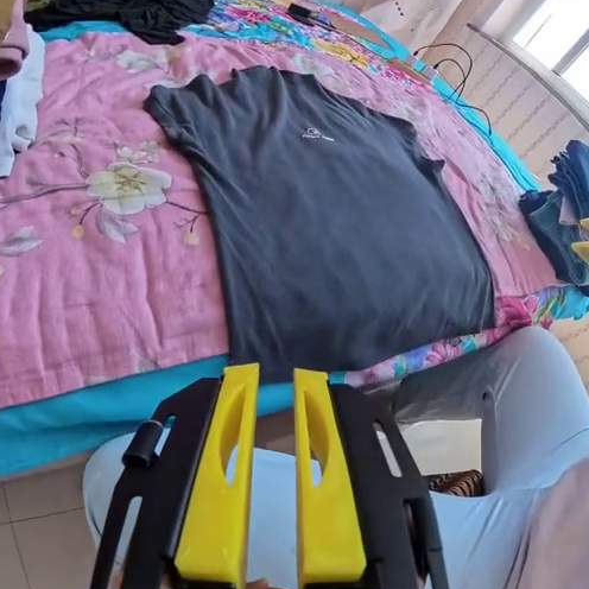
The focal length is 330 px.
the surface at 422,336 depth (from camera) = 0.476 m
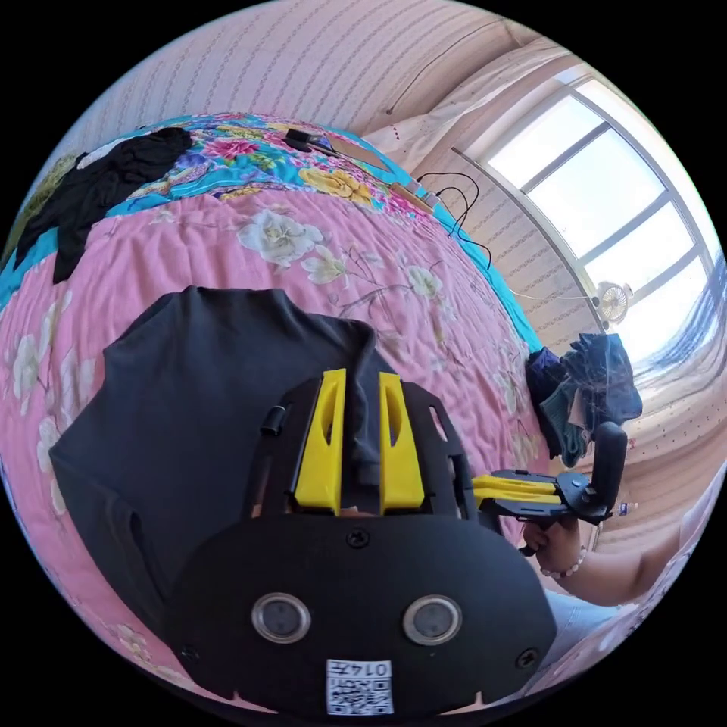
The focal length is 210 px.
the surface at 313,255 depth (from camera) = 0.273 m
